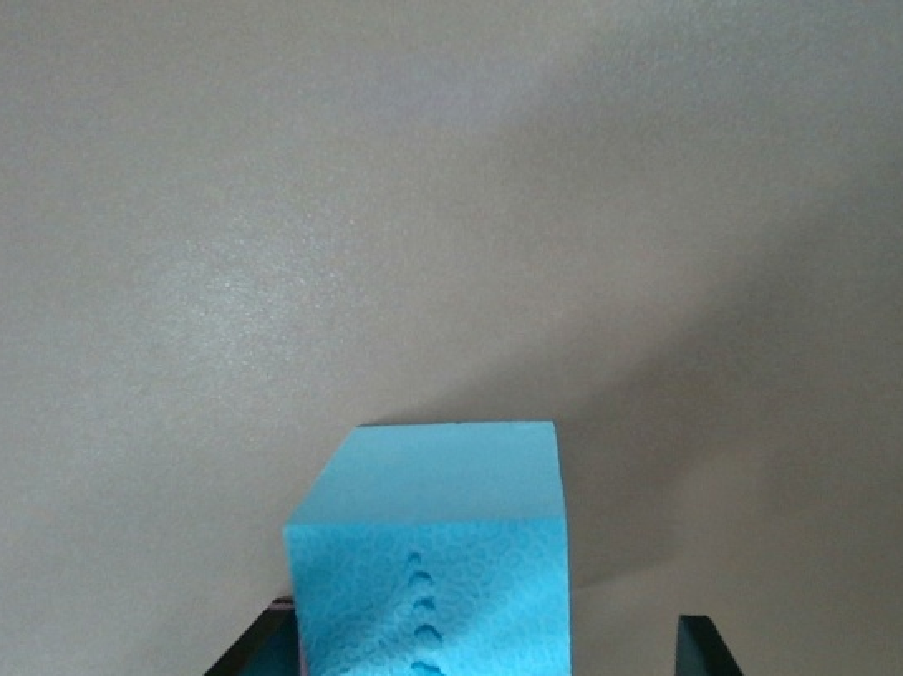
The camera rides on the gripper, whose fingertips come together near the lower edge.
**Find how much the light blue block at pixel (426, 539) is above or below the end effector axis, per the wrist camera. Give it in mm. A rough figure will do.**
Target offset 38 millimetres up.

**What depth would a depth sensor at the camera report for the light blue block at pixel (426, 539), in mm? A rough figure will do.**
Close to 131 millimetres.

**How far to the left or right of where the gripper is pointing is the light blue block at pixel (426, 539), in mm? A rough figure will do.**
For the light blue block at pixel (426, 539): 10 millimetres to the left.

